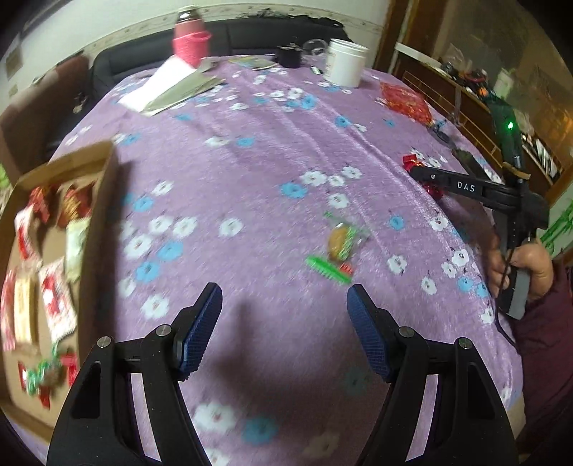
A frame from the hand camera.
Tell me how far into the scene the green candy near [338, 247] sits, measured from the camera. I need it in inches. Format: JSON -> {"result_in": 6.4}
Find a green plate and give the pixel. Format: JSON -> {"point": null}
